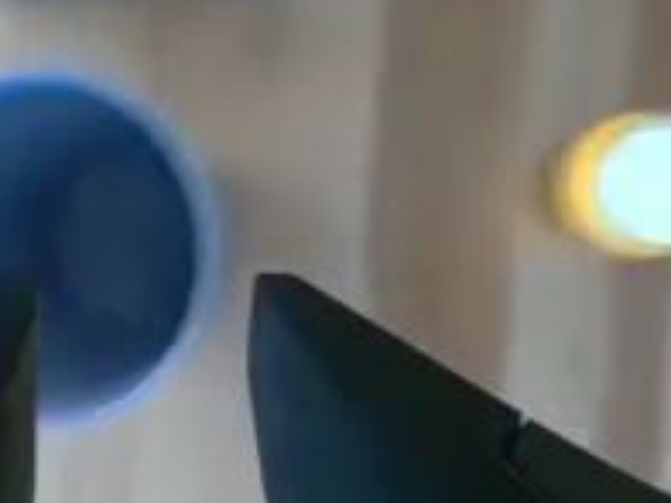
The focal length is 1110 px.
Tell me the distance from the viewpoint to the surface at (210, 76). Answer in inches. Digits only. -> 14.0
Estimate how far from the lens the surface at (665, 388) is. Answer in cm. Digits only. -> 35.4
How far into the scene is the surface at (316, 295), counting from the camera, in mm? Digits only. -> 102
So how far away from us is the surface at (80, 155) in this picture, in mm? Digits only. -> 289
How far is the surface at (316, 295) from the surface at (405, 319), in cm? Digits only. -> 25.4
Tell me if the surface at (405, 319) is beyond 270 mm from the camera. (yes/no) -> Yes
